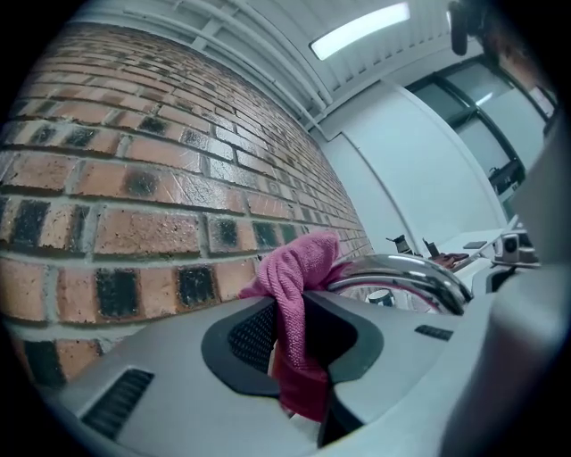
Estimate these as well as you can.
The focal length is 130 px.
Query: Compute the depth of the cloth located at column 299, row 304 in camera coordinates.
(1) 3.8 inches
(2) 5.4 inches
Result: 1
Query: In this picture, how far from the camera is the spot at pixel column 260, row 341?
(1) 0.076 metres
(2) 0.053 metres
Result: 1
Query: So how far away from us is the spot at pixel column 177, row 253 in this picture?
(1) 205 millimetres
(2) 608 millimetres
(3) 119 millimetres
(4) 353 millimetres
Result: 3
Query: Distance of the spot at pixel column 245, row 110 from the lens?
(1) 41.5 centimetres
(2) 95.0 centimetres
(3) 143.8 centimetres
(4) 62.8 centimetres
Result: 1
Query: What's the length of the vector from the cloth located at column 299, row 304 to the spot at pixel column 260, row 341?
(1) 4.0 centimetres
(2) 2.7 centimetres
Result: 1
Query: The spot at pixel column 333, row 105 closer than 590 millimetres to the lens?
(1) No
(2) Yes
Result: 1
